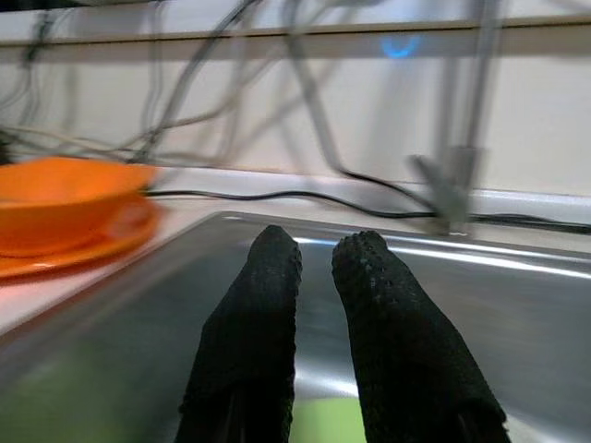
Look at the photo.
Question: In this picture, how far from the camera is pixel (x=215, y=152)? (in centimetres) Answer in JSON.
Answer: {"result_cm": 50.5}

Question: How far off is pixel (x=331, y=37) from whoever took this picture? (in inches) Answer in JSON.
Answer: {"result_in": 16.2}

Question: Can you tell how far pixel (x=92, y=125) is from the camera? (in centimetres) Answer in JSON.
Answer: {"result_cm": 55.9}

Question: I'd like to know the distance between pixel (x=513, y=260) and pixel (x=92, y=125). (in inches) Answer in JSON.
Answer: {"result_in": 22.8}

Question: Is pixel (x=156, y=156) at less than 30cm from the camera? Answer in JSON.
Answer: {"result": false}

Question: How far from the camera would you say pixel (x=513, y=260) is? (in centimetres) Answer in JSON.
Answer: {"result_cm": 32.6}

